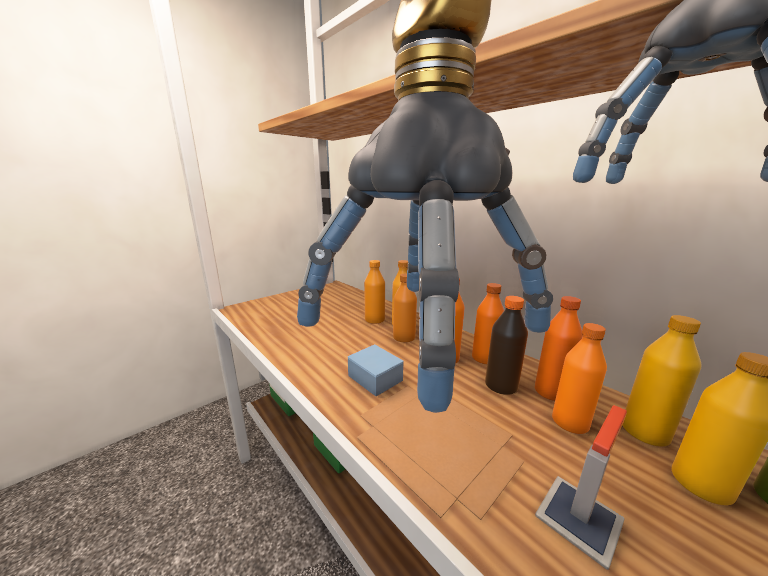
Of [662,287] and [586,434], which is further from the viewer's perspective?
[662,287]

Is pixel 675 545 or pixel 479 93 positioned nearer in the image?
pixel 675 545

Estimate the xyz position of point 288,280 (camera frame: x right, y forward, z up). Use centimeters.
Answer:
(-68.6, 215.2, 5.4)

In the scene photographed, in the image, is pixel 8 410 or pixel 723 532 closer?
pixel 723 532

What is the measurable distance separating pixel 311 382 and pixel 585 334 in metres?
0.658

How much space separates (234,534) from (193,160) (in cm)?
149.3

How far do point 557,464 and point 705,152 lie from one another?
85.6 cm

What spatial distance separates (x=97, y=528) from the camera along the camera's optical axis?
1.256m

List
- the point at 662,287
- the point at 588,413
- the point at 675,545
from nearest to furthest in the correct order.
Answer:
1. the point at 675,545
2. the point at 588,413
3. the point at 662,287

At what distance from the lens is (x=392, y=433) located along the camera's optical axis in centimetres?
64.2

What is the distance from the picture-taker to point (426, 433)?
642 millimetres

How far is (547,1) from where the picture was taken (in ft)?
3.056

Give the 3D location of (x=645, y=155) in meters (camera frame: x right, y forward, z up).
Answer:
(0.735, 0.843, 0.373)

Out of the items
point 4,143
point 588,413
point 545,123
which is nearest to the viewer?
point 588,413

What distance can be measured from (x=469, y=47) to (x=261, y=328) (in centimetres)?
109.4

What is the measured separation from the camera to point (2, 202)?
1214mm

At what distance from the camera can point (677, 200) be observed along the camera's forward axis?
0.815 m

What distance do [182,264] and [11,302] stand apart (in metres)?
0.646

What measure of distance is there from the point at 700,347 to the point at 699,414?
1.618ft

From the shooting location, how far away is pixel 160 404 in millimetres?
1784

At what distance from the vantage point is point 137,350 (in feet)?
5.389

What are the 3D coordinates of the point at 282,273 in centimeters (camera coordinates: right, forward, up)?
(-71.4, 210.8, 10.2)

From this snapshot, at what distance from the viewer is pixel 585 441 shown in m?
0.630
